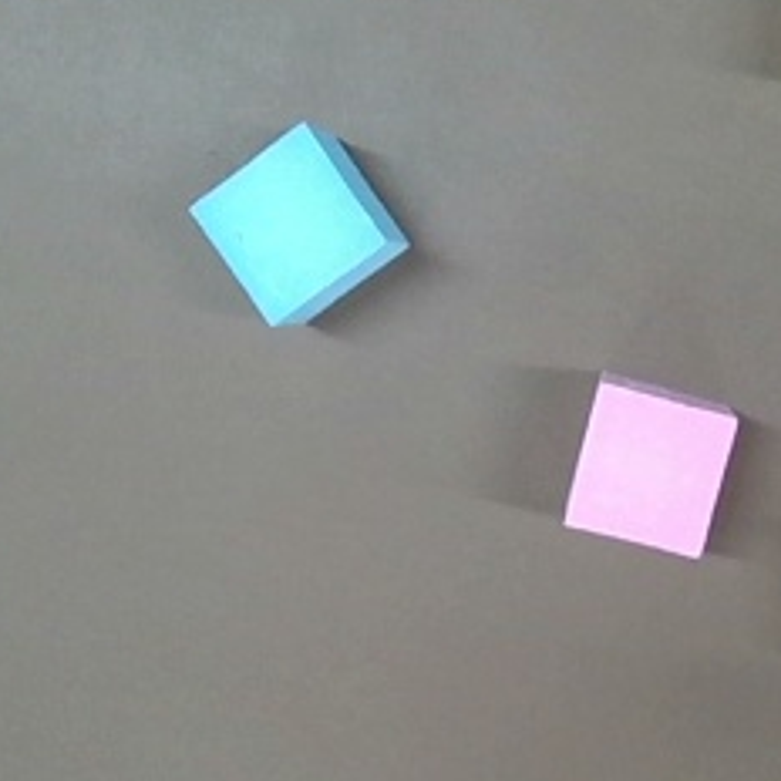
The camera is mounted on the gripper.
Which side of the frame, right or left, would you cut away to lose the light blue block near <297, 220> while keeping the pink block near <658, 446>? left
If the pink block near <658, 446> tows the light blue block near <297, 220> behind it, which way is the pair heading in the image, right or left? right
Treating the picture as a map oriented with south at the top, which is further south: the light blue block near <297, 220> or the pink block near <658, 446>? the light blue block
